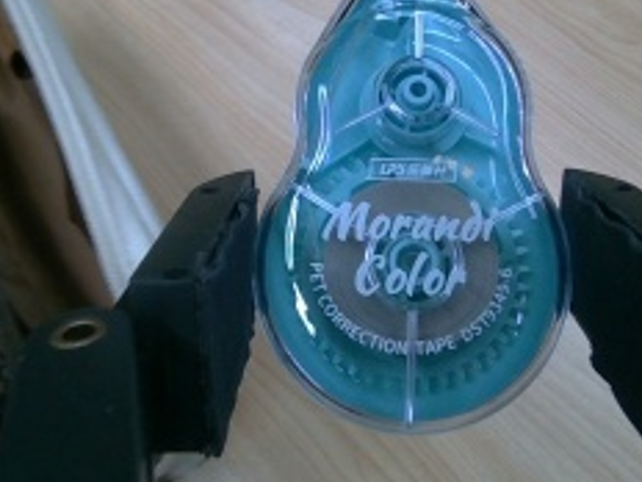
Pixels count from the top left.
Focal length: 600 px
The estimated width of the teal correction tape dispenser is 3.8 cm.
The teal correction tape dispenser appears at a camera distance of 7.9 cm.
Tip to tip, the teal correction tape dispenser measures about 6.1 cm.
